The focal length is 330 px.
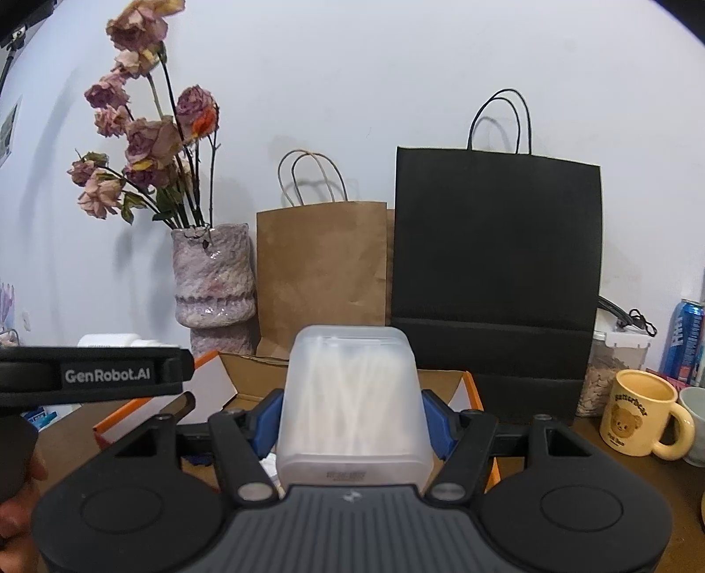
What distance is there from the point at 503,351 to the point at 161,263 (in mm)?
643

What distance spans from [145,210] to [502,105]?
0.706 meters

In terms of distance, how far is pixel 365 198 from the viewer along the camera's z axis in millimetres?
463

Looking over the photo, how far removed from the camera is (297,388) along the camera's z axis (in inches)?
4.61

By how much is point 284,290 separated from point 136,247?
1.394 ft

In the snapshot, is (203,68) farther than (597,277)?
Yes

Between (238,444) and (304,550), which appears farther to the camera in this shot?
(238,444)

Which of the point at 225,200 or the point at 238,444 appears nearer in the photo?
the point at 238,444

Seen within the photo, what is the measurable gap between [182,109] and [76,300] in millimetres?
792

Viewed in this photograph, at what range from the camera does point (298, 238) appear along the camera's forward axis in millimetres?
448

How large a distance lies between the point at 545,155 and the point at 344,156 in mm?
307

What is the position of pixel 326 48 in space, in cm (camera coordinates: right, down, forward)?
(-4.5, -45.2, 40.9)

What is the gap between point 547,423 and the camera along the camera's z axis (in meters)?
0.080

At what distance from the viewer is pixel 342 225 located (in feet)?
1.388

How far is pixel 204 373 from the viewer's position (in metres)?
0.383

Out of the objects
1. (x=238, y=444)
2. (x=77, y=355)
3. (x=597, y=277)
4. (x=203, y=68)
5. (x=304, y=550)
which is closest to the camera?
(x=304, y=550)

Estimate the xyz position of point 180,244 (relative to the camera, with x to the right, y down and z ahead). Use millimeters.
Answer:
(-249, -106, 415)

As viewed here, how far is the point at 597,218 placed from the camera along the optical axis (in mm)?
285

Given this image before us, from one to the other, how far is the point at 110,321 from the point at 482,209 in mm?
868

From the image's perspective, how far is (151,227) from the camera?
1.902 feet

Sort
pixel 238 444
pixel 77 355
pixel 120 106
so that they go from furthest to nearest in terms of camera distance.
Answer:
pixel 120 106 → pixel 77 355 → pixel 238 444

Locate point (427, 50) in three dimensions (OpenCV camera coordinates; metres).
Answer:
(0.115, -0.418, 0.375)

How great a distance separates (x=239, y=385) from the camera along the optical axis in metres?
0.429
